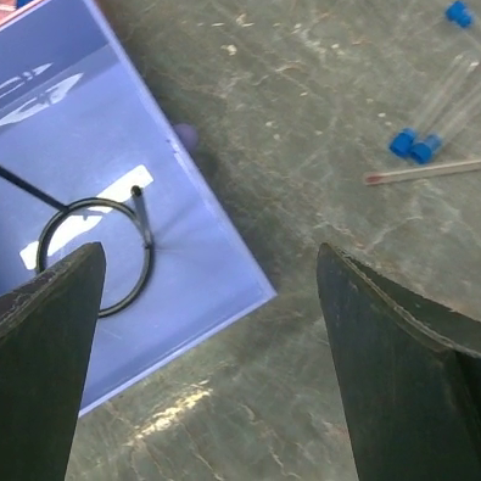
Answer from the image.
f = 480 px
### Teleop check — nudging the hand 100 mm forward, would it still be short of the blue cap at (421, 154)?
yes

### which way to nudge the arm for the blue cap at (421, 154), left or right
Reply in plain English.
Right.

